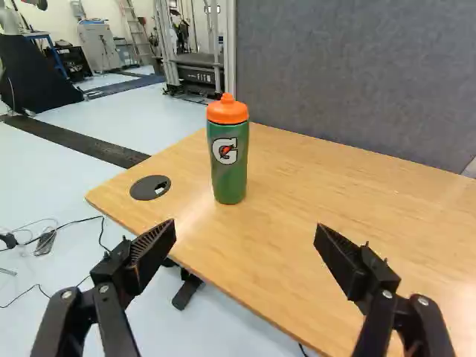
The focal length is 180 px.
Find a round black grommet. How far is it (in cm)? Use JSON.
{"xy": [150, 187], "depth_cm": 43.3}
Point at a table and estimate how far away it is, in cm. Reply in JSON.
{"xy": [320, 178], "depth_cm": 48.0}
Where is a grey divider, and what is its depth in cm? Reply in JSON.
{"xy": [357, 74], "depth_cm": 52.5}
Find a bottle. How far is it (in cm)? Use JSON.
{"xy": [228, 160], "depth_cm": 31.8}
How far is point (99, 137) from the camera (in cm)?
216.9
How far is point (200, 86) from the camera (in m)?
2.934
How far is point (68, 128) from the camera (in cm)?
239.0
